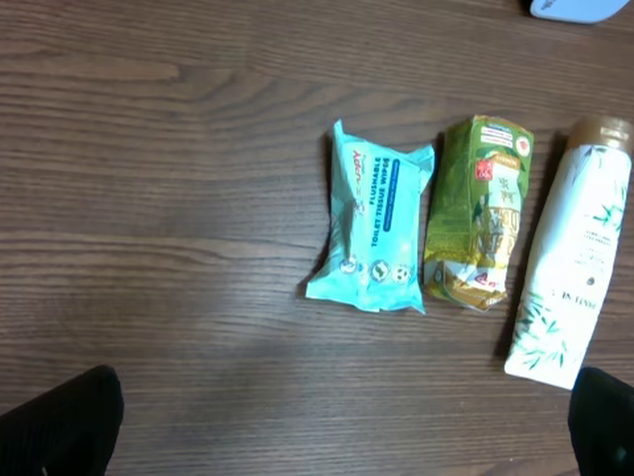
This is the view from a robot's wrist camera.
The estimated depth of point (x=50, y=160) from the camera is 28.4 cm.
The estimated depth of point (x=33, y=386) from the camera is 26.6 cm.
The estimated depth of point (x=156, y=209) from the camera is 29.2 cm.
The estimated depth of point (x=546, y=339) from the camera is 30.7 cm.
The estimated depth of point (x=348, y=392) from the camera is 30.0 cm.
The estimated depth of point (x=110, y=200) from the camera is 28.7 cm.
